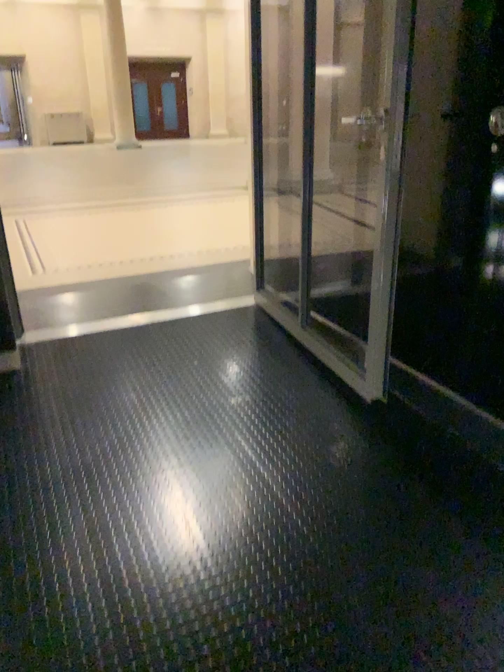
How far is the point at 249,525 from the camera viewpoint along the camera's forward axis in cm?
171

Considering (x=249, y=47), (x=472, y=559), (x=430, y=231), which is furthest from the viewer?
(x=249, y=47)

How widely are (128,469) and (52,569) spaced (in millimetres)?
442

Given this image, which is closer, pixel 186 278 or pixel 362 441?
pixel 362 441

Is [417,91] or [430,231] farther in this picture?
[430,231]

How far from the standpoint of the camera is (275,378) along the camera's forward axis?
2545 mm

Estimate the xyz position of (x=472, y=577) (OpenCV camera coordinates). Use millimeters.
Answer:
(609, 684, 1534)

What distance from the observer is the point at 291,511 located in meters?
1.78

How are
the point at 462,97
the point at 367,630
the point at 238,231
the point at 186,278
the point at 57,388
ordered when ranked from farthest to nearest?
the point at 238,231, the point at 186,278, the point at 57,388, the point at 462,97, the point at 367,630

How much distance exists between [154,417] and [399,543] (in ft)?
3.47

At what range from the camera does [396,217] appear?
1992 millimetres

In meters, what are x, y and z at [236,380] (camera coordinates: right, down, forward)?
(-0.07, 0.24, 2.53)

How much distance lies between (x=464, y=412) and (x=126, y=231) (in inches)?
133

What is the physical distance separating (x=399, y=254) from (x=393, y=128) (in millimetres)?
516

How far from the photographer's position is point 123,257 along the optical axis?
427 centimetres

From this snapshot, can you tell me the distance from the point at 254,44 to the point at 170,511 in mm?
2435

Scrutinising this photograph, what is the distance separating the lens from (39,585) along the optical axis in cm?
151

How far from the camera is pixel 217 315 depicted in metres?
3.29

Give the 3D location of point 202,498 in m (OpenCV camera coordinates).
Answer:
(-0.16, 0.55, 1.81)

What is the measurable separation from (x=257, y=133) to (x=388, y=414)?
1.70 metres

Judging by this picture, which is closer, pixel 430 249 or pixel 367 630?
pixel 367 630

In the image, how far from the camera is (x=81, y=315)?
3279 millimetres

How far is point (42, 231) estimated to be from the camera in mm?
4523
